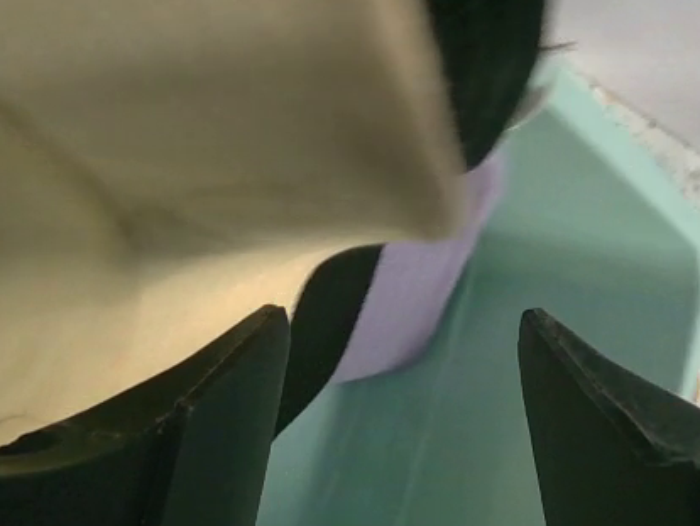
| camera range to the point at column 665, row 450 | 2.7 inches |
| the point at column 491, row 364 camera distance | 10.9 inches |
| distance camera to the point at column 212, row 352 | 4.5 inches |
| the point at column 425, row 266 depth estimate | 10.3 inches |
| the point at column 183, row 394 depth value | 3.8 inches |
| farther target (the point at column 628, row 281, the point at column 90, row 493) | the point at column 628, row 281 |
